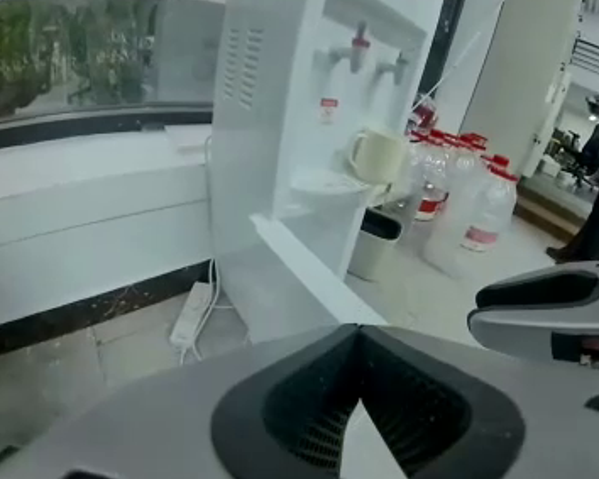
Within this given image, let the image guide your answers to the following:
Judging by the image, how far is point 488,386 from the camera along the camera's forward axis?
5.2cm

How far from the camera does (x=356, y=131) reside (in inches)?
16.74

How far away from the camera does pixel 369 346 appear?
0.094 meters

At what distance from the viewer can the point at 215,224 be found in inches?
25.10

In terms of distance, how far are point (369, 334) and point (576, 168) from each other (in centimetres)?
487.7

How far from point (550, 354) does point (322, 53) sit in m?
0.408

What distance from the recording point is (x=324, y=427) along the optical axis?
8.6cm

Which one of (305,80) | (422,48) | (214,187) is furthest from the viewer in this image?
(214,187)

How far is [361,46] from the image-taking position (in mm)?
272

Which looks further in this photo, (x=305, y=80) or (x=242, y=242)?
(x=242, y=242)

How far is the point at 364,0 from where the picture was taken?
24.8cm

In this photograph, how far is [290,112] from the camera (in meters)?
0.302

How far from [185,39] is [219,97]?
18.49 inches

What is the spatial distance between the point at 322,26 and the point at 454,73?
147.0cm

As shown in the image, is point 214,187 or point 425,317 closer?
point 214,187

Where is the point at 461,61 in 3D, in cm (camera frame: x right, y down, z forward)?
(94.3, -107.9, 111.1)

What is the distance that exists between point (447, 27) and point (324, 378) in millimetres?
1893

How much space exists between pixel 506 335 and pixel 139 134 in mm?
875

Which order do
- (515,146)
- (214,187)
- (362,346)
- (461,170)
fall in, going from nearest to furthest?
1. (362,346)
2. (214,187)
3. (461,170)
4. (515,146)

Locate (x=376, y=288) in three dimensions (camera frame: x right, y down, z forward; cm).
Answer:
(26.3, 17.7, 86.7)

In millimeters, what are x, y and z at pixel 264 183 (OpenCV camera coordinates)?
(-53, -83, 383)

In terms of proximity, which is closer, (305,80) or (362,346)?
(362,346)

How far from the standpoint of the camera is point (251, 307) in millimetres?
588
